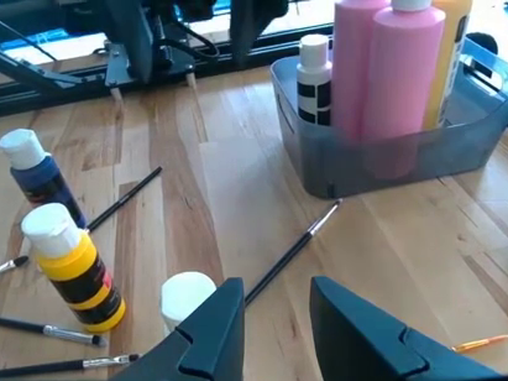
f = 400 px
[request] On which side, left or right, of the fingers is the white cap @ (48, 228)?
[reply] left
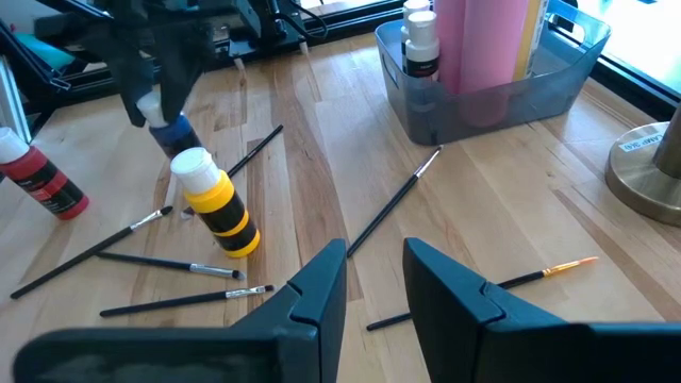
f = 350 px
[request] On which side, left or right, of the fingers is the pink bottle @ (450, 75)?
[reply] right
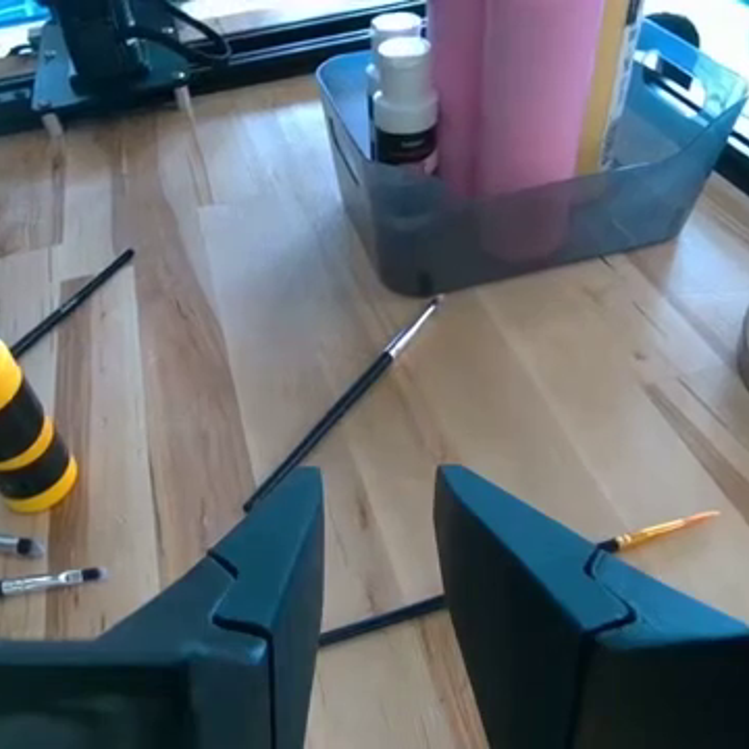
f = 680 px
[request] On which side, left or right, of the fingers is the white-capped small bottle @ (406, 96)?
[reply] right
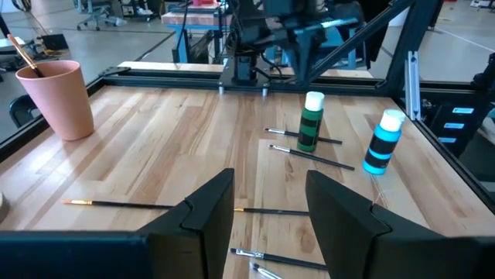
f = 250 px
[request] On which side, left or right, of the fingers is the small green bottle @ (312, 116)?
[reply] right
